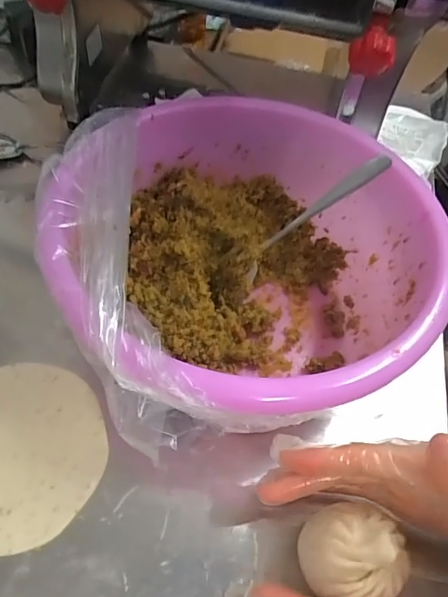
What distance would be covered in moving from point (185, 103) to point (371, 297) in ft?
0.697

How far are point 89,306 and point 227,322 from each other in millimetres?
131

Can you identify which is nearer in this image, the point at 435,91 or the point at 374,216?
the point at 374,216

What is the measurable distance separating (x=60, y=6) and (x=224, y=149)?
0.177m

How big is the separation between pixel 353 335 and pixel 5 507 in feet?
0.936

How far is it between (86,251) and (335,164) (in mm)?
231

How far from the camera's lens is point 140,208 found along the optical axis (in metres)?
0.372

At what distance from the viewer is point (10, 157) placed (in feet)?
1.558

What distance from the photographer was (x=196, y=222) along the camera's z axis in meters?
0.380

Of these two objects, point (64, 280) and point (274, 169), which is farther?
point (274, 169)

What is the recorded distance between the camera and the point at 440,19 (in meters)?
0.369

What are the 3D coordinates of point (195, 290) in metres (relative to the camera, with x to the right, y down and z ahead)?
(-0.022, -0.006, 0.347)

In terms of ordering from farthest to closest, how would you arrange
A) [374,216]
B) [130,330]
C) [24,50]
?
[24,50] → [374,216] → [130,330]

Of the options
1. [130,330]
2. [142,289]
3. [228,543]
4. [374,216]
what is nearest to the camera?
[130,330]

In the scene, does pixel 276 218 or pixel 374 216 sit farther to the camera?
pixel 276 218

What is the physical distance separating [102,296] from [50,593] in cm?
18.1

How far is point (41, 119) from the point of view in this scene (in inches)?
24.88

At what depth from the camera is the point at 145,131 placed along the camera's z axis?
371mm

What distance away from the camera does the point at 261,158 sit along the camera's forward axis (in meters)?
0.413

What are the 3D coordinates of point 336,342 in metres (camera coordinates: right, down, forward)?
(0.091, 0.037, 0.375)

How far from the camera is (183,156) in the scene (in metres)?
0.404

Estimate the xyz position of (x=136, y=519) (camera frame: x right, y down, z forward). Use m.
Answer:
(-0.057, 0.144, 0.281)

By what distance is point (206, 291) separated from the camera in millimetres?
350
